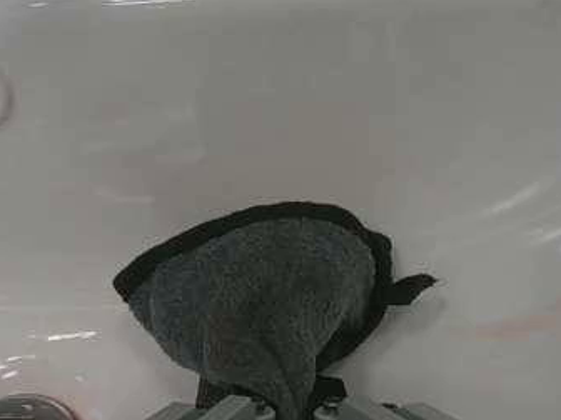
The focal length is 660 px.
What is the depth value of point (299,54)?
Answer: Looks like 21.8cm.
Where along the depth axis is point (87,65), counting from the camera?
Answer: The depth is 22.6cm.
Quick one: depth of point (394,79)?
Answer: Maybe 22.0cm.
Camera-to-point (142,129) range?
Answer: It's 23.4cm away.
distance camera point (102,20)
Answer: Roughly 22.1cm from the viewpoint.
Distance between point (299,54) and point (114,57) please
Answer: Somewhere around 6.4cm.
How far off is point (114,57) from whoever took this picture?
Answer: Close to 22.4cm.
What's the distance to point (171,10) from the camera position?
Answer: It's 21.8cm away.
